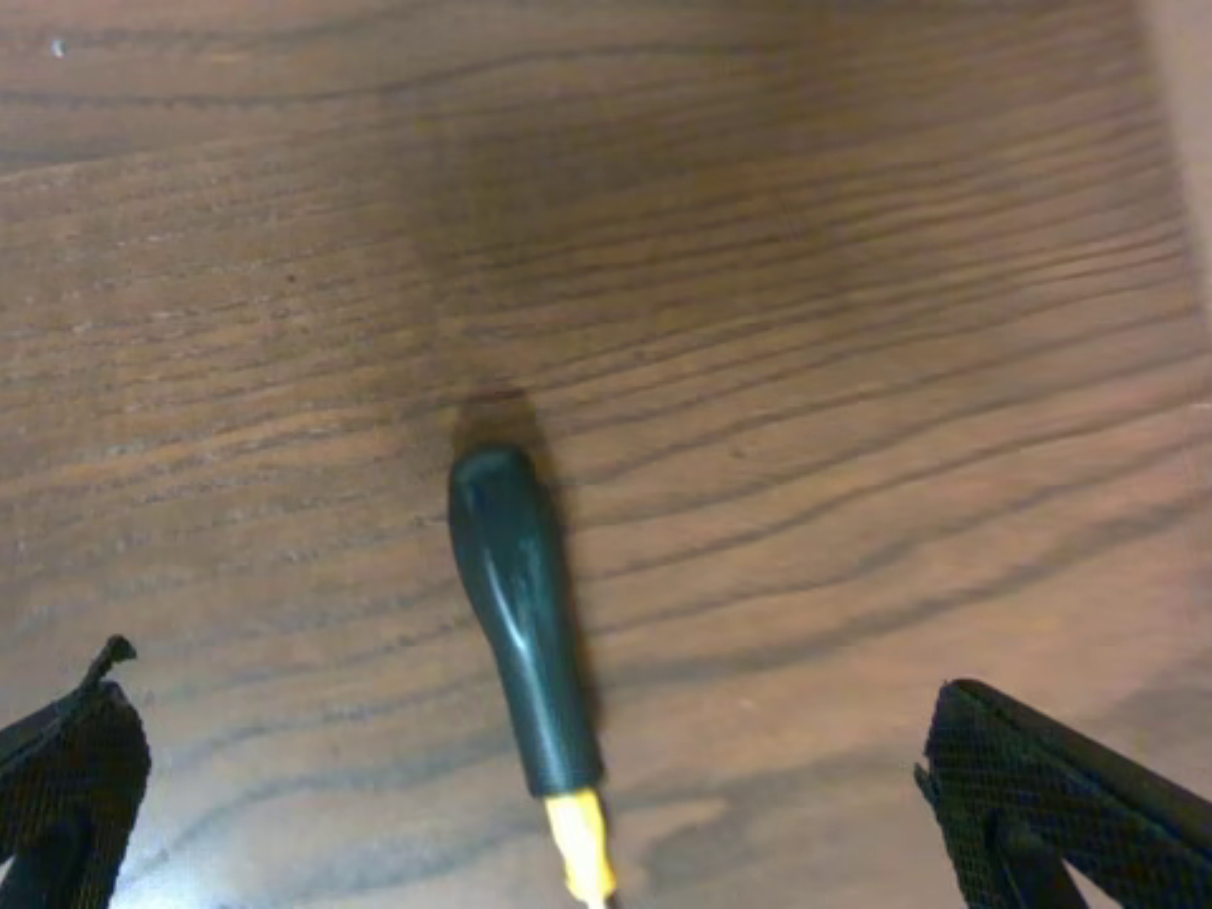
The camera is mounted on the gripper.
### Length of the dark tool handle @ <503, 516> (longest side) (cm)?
7.4 centimeters

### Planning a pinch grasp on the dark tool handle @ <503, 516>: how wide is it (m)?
0.019 meters

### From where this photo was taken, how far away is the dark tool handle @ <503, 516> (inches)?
6.7 inches

